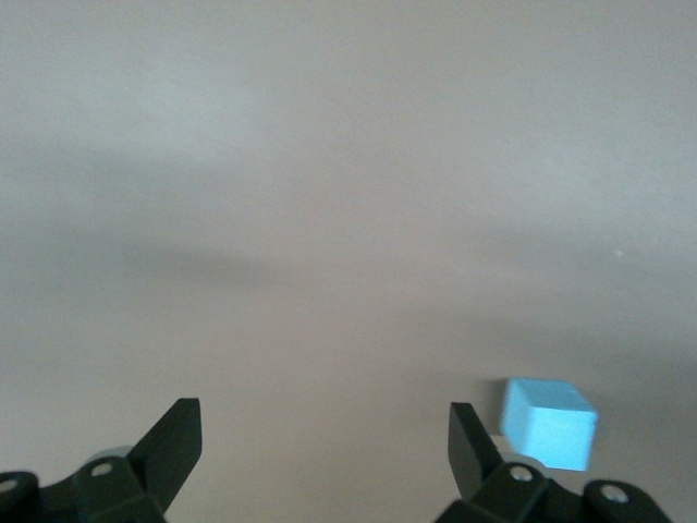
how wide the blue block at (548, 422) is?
About 8.7 cm.
